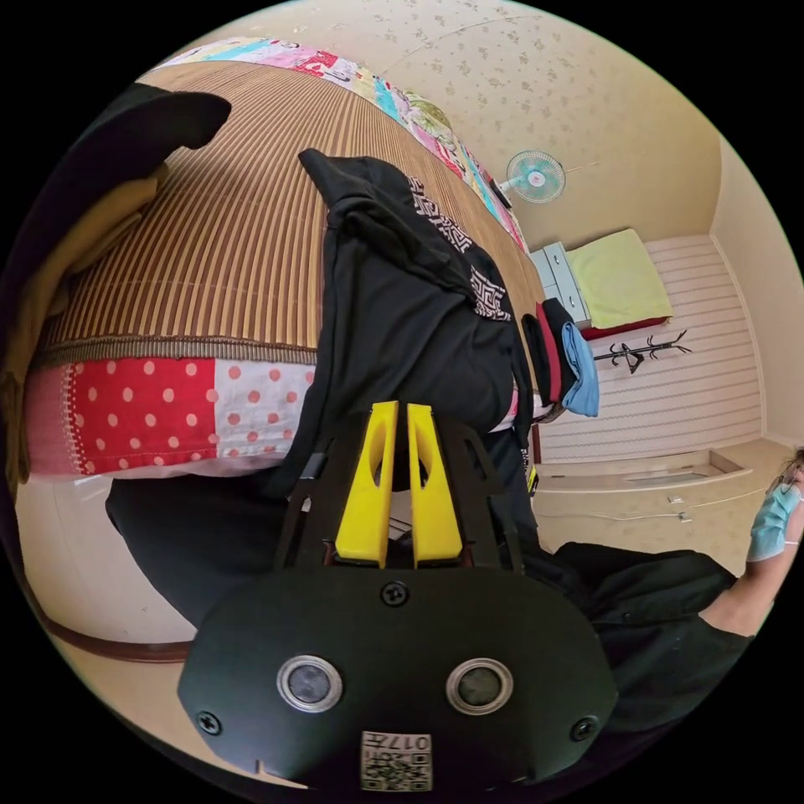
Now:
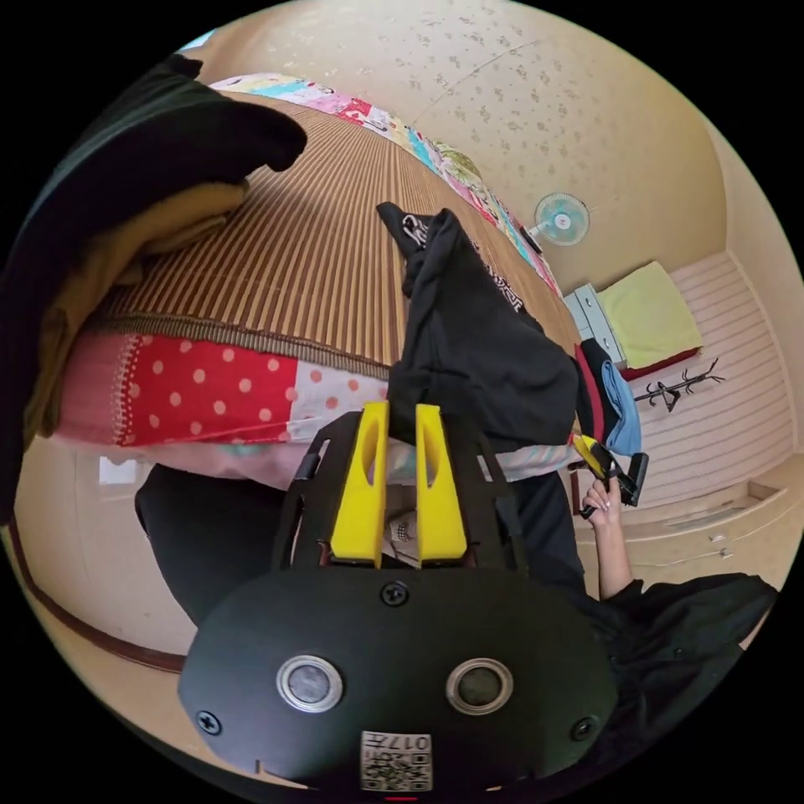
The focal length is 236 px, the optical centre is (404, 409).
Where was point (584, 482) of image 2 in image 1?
[543, 436]
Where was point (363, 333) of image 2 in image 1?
[284, 316]
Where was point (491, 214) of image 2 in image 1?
[458, 166]
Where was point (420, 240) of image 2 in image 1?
moved
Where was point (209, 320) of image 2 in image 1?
[128, 335]
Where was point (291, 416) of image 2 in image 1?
[215, 417]
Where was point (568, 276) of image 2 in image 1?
[537, 233]
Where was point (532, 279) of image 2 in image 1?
[496, 234]
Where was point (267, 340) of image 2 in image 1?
[182, 345]
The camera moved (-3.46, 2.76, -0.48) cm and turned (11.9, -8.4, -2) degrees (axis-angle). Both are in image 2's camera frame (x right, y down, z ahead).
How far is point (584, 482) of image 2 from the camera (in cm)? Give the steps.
Match in image 1: (543, 436)
Lens distortion: too large to triangulate
Estimated depth ~ 232.8 cm
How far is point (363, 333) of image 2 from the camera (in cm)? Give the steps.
Match in image 1: (284, 316)
Lens distortion: too large to triangulate
Estimated depth ~ 20.7 cm
